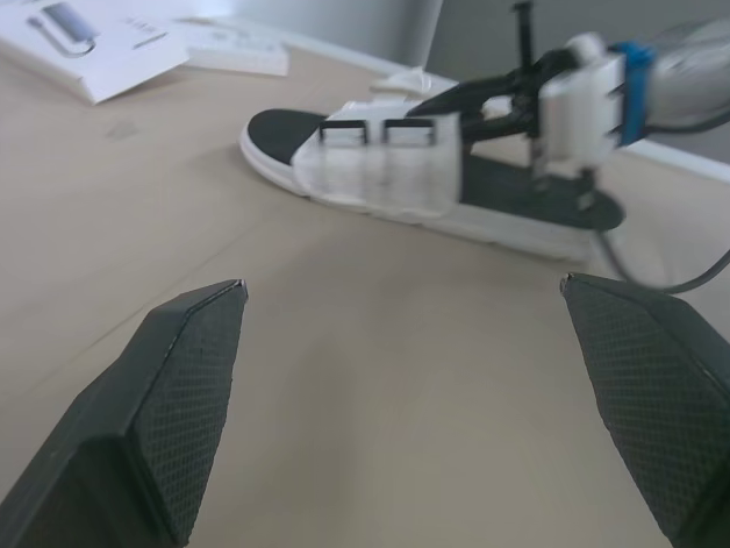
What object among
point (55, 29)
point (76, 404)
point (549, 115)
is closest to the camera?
point (76, 404)

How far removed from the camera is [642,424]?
72mm

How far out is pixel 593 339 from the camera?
0.294 ft

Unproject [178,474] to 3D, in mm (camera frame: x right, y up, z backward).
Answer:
(-27, -29, -66)

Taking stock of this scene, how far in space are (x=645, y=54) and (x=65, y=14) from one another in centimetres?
49.4

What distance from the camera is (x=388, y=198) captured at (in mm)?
292

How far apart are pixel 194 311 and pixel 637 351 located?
0.239ft

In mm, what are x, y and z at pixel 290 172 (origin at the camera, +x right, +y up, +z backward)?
(-51, 69, -311)

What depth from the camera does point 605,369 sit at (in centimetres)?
8.4

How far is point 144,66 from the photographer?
42.2 centimetres

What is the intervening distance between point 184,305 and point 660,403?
0.251 ft

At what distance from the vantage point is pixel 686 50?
0.27 meters

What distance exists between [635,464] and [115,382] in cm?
8.1

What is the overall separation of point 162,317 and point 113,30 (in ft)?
1.59

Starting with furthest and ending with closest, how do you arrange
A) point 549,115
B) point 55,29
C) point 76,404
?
point 55,29, point 549,115, point 76,404

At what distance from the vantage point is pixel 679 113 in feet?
0.91

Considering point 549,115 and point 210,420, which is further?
point 549,115

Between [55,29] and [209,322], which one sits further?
[55,29]

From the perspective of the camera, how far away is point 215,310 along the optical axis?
0.272 ft

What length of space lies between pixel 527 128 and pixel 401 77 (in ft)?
1.15

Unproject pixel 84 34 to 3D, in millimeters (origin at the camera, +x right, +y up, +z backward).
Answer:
(-264, 225, -426)

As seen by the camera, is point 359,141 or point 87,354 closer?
point 87,354

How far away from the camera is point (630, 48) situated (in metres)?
0.28
